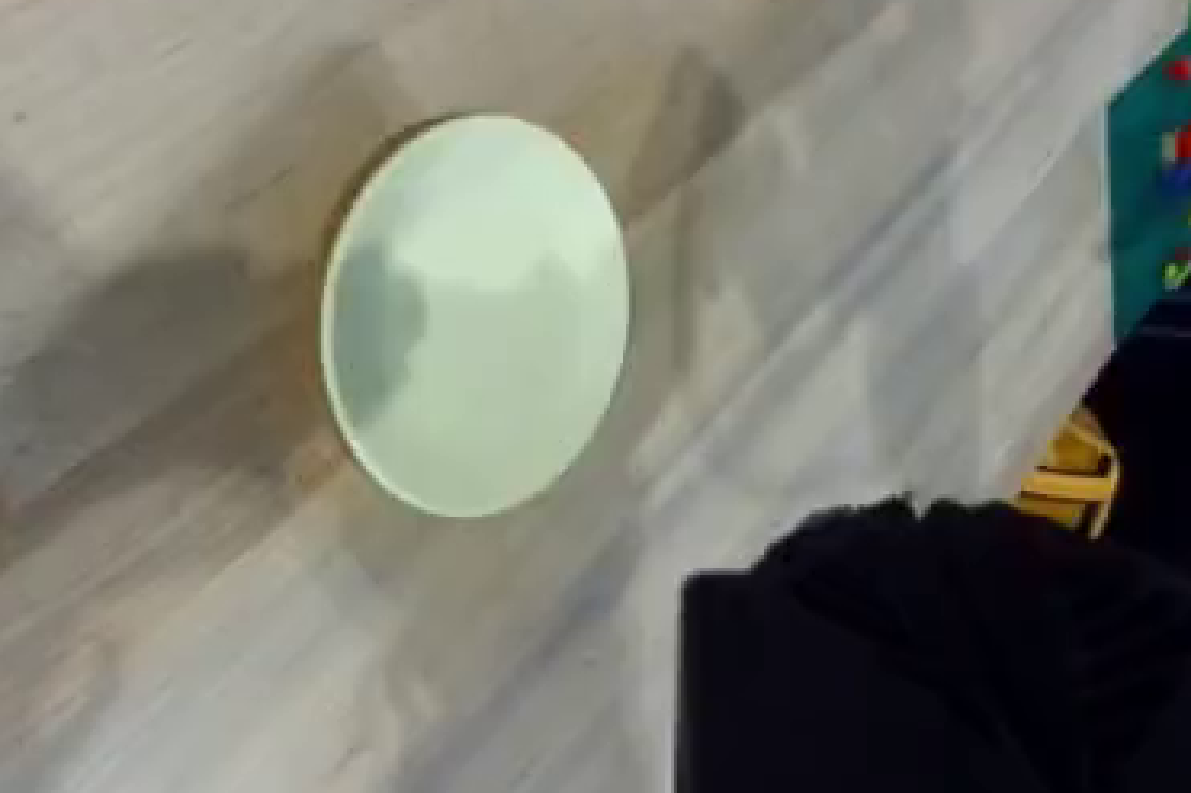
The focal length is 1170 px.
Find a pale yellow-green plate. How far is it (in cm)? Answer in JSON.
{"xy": [479, 293], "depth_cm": 33.4}
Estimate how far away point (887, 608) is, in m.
0.162
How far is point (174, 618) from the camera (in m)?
0.285
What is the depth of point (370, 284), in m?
0.304
